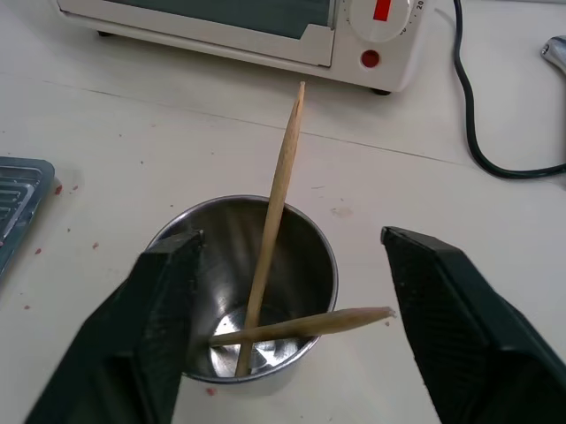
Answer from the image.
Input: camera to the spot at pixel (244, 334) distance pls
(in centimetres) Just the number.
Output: 14.6
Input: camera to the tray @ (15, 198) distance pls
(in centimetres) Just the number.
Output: 22.9
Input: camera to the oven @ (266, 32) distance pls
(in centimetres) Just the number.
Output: 29.2
